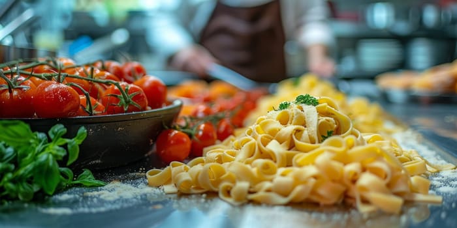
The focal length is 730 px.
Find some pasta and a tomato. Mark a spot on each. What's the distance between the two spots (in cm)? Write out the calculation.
Pasta: at (303, 164), depth ≈ 80.2 cm
Tomato: at (55, 100), depth ≈ 82.5 cm
Difference in the image plane ≈ 28.6 cm
Depth difference = 82.5 − 80.2 = 2.3 cm
Distance = √(difference in the image plane² + depth difference²) = √(28.6² + 2.3²) = 28.7 cm
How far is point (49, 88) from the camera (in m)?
0.831
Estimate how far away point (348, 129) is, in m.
0.851
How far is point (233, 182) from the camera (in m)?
0.815
